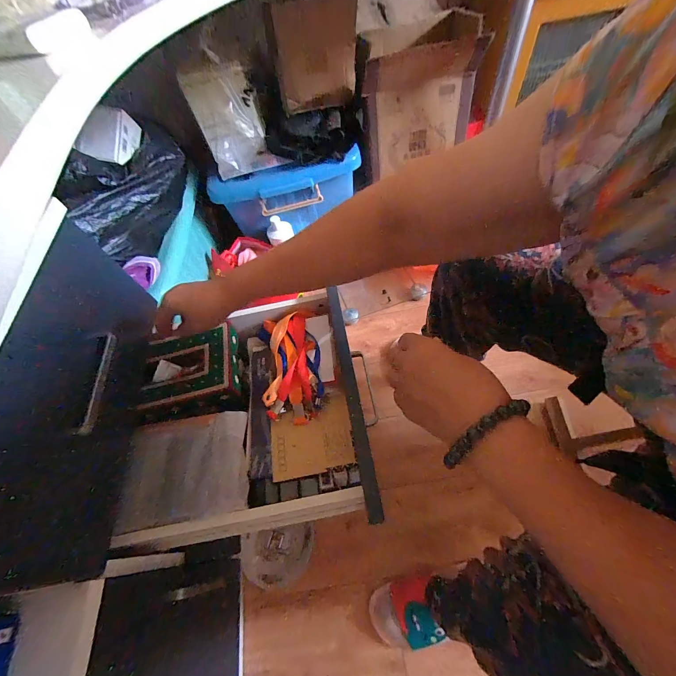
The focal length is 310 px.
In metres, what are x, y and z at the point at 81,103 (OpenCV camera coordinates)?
(-0.257, -0.235, 0.311)

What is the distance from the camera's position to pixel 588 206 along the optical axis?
0.636 feet

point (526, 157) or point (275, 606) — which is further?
point (275, 606)

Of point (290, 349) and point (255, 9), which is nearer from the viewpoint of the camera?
point (290, 349)

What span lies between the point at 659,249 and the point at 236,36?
0.832 metres

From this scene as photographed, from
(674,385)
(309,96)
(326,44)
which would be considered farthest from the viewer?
(309,96)

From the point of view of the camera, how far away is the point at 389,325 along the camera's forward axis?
37.30 inches

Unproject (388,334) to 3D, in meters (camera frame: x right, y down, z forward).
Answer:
(0.153, -0.011, 0.931)

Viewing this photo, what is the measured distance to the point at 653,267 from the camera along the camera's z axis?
0.200 m

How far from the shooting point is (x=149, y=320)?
518mm

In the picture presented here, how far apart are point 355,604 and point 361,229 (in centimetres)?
70.6

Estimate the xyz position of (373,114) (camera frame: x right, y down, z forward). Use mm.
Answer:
(92, -576, 789)

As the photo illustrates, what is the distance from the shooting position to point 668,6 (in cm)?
14.4

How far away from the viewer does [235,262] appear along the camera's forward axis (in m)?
0.935

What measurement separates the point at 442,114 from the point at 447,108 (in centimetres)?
1.8

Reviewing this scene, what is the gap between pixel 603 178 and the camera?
6.99 inches

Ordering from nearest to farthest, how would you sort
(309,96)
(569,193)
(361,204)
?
(569,193), (361,204), (309,96)

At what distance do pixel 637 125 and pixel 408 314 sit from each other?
80.1 cm

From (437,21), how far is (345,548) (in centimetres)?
129.6

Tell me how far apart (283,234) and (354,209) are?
0.630m

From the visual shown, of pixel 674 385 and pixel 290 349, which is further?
pixel 290 349

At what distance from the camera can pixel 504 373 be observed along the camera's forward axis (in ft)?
2.613

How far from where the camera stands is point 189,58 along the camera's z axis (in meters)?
0.643
